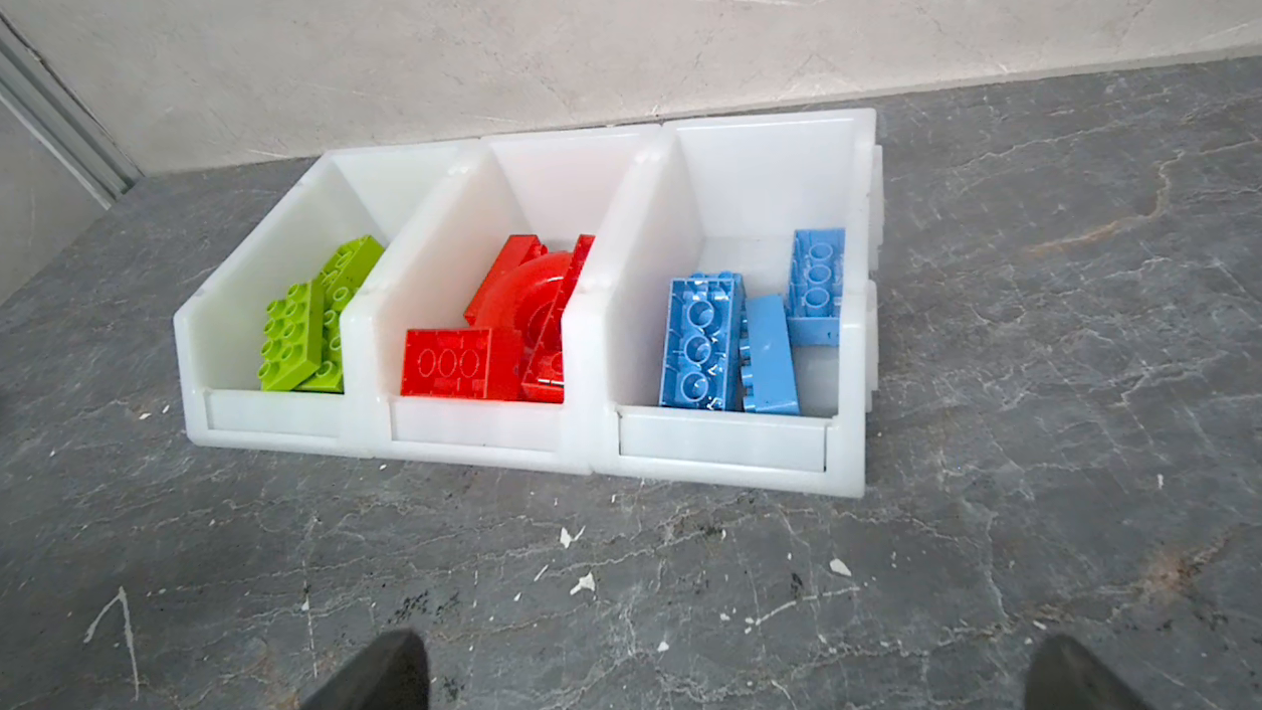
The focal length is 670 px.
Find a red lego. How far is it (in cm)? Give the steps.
Pixel: (484, 344)
Edge pixels: (403, 365), (526, 365)
Apparent size = 526 - 403 = 123 px
Real size ~ 6.4 cm
Depth = focal length * real size / apparent size = 670 * 6.4 / 123 = 34.9 cm
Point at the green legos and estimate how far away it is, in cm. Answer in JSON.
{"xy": [306, 323], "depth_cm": 37.7}
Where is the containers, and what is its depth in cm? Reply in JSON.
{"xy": [722, 441], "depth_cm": 28.2}
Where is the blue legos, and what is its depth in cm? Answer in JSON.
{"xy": [722, 344], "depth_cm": 33.1}
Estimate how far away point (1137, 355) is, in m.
0.315
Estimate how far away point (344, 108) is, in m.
0.633
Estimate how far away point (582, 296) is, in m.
0.298
